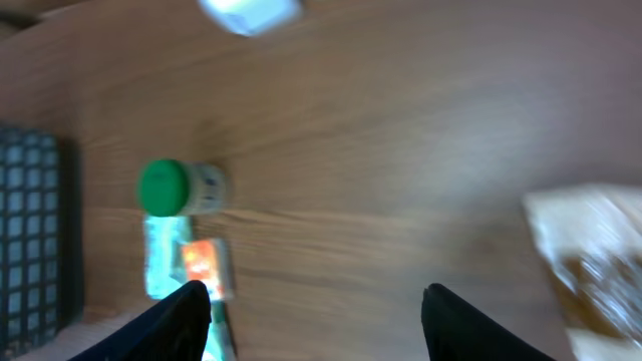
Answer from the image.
### distance from camera to the green ribbed cap at x=164, y=182?
0.356 meters

### For alignment with the green ribbed cap at x=164, y=182, is a rightward move of the end effector required?
Nope

